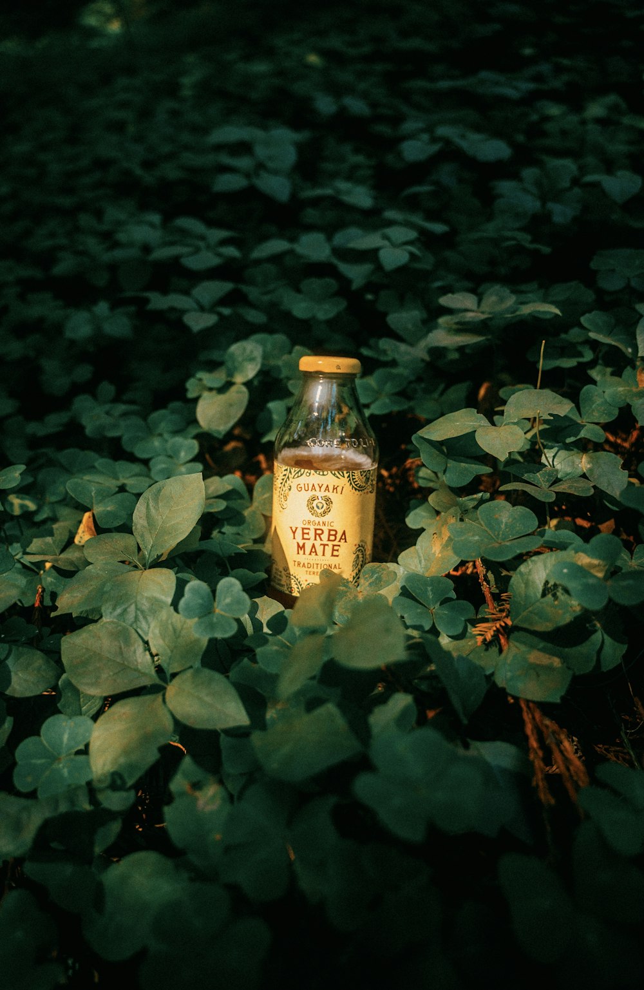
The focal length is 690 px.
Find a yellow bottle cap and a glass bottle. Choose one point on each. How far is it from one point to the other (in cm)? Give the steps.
Yellow bottle cap: pixel (330, 364), depth ≈ 46.9 cm
Glass bottle: pixel (324, 480), depth ≈ 46.1 cm
Gap in the image plane ≈ 7.9 cm
Depth gap = 46.9 - 46.1 = 0.8 cm
Total distance = √(gap in the image plane² + depth gap²) = √(7.9² + 0.8²) = 7.9 cm
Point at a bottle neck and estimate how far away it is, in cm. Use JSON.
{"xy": [328, 426], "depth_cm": 51.6}
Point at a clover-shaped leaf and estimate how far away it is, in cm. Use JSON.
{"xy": [496, 533], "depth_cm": 40.2}
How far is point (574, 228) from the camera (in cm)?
64.5
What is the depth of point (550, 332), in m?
0.558
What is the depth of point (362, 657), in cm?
30.1
